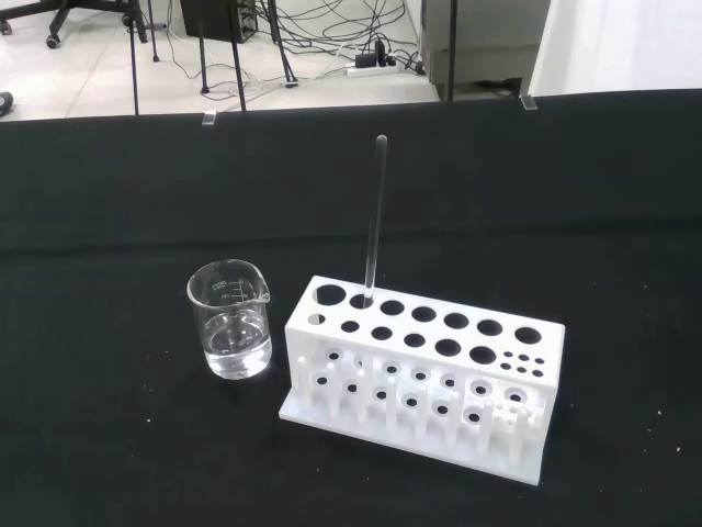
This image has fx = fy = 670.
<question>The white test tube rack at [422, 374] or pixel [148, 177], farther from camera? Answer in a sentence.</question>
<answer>As for the white test tube rack at [422, 374] and pixel [148, 177], the farther away is pixel [148, 177].</answer>
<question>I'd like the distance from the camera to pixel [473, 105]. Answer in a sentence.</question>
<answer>By my estimate, pixel [473, 105] is 104.8 cm from the camera.</answer>
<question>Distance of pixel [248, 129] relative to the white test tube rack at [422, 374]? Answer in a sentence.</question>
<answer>A string stretched from the white test tube rack at [422, 374] to pixel [248, 129] would measure 59.0 cm.</answer>
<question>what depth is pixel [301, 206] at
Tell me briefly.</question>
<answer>The scene depth at pixel [301, 206] is 85.7 cm.</answer>
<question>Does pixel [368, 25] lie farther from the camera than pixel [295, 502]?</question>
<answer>Yes</answer>
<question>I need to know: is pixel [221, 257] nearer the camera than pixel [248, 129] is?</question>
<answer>Yes</answer>
